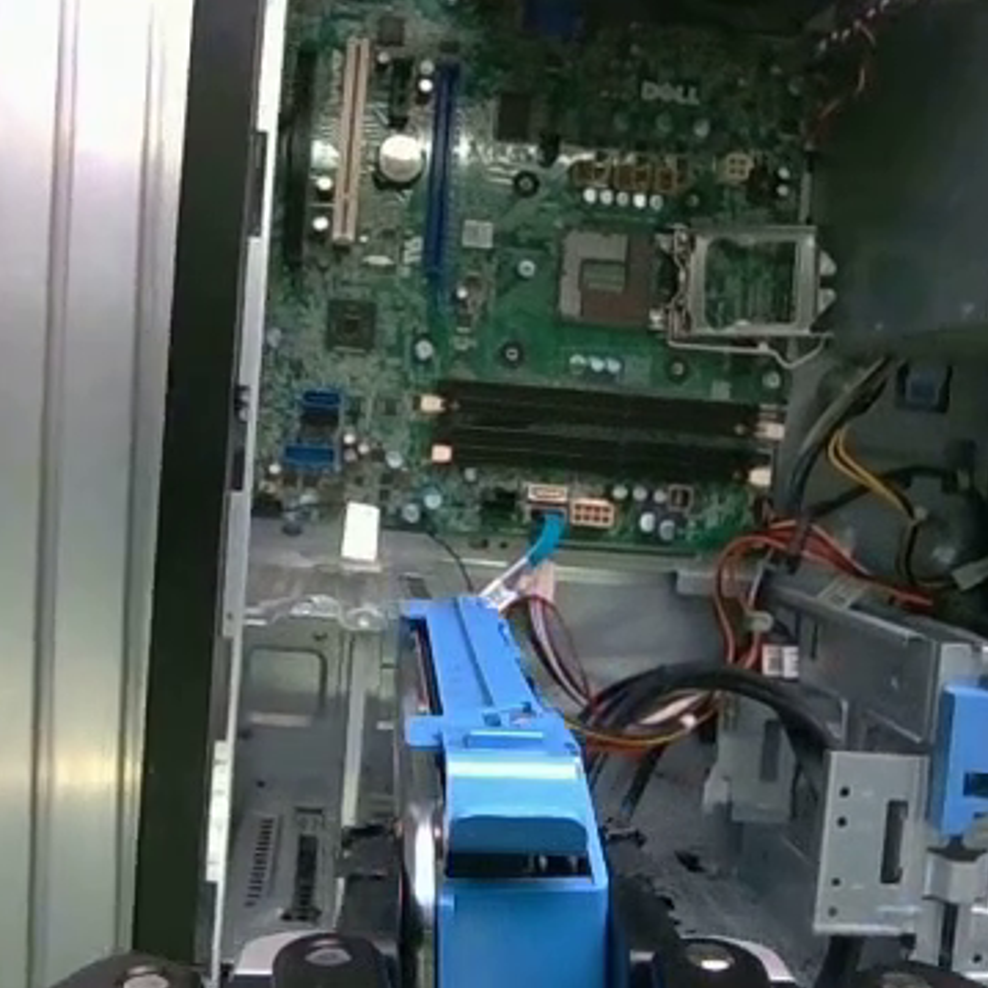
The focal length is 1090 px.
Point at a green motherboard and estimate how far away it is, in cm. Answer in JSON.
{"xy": [540, 251], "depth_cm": 48.0}
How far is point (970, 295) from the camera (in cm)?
36.1
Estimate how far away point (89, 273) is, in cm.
48.5
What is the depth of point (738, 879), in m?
0.499
